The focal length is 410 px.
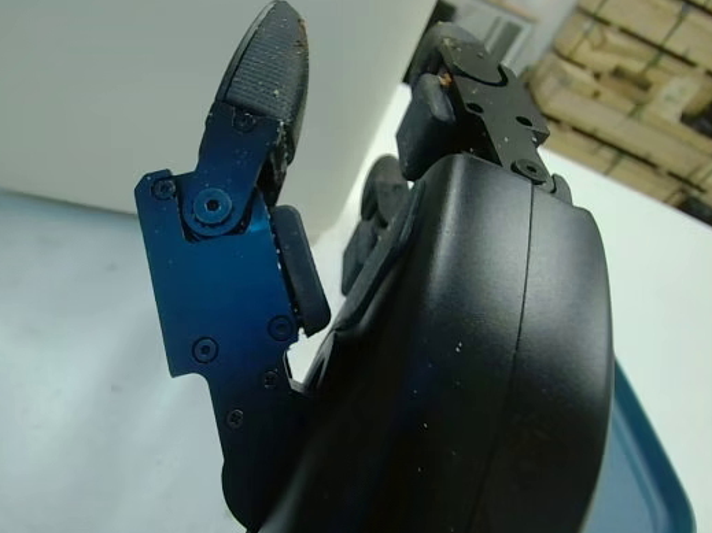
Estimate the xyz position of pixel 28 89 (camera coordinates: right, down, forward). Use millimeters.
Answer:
(-154, -83, 175)

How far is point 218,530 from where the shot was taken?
0.170 m

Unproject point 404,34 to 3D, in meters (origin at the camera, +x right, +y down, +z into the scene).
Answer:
(0.021, -0.102, 0.180)

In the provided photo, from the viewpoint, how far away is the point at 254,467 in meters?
0.068

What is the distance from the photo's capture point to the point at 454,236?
67 millimetres

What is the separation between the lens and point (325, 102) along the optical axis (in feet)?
0.647

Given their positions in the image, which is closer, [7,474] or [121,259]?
[7,474]

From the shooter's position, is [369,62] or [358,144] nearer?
[369,62]

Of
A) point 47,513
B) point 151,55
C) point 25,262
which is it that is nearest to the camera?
point 47,513

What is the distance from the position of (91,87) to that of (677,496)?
39.7 centimetres

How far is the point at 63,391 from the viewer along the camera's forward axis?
0.177 m

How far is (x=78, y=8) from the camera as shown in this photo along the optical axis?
155 mm

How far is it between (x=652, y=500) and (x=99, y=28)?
39.4cm

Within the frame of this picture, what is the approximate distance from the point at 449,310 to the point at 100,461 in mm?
178

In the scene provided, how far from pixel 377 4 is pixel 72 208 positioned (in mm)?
207

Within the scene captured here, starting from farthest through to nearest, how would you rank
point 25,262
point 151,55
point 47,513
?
point 25,262 → point 151,55 → point 47,513

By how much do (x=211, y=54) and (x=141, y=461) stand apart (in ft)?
0.597

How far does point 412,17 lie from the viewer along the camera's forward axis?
175 mm

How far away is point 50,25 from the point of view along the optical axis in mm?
158

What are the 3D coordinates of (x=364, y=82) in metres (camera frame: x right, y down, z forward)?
(0.004, -0.087, 0.193)

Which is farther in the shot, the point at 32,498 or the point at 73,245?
the point at 73,245

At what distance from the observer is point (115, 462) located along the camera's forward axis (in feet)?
0.557
